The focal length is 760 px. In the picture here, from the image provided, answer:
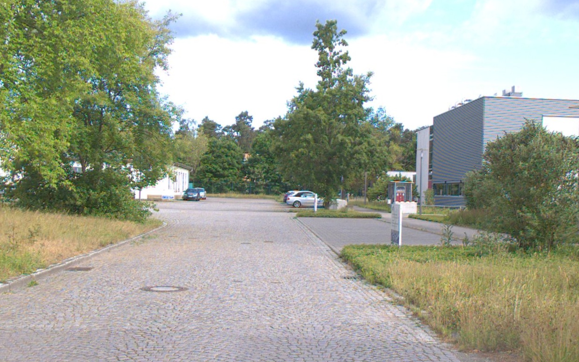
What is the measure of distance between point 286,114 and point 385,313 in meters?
45.6

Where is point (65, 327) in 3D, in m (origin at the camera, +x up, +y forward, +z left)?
(-1.62, 8.70, 2.59)

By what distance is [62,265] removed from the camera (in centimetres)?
1487

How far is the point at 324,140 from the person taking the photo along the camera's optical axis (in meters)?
54.4

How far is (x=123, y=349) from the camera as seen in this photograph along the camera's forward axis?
7404 millimetres

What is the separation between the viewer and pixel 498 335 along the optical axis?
7853mm

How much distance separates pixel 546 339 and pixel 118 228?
59.5 ft

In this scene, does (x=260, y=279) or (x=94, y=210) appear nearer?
(x=260, y=279)

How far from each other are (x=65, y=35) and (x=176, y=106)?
365 inches

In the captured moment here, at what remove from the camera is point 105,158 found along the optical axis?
2694 centimetres

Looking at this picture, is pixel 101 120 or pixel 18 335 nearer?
pixel 18 335

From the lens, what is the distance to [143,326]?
876cm

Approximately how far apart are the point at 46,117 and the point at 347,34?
40.9 meters

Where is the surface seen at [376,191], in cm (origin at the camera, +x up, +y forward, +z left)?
(-94, 7022, -805)

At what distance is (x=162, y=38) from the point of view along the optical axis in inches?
1156

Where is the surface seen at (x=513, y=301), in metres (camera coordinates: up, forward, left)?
(-1.37, 9.04, -2.68)

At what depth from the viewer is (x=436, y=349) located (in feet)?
25.2

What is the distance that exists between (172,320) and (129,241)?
13582mm

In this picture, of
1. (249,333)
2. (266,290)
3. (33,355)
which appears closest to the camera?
(33,355)

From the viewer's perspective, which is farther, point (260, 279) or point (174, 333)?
point (260, 279)

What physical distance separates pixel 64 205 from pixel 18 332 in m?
20.2

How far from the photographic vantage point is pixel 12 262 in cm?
1255

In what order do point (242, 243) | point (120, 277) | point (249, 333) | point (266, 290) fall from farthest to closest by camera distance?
point (242, 243) → point (120, 277) → point (266, 290) → point (249, 333)
